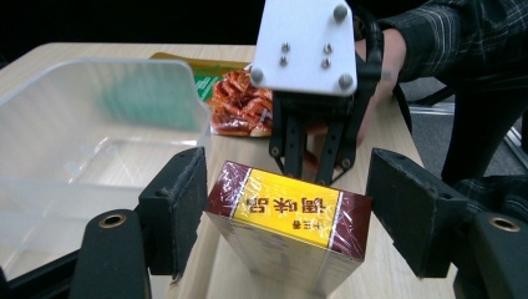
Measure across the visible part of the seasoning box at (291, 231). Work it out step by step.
True size: about 5.4 cm
Edge pixels: (207, 210), (364, 250)
Apparent size = sqrt((364 - 207)^2 + (250 - 210)^2) = 162 px
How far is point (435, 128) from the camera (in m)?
1.083
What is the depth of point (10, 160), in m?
0.210
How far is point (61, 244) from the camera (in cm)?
21.1
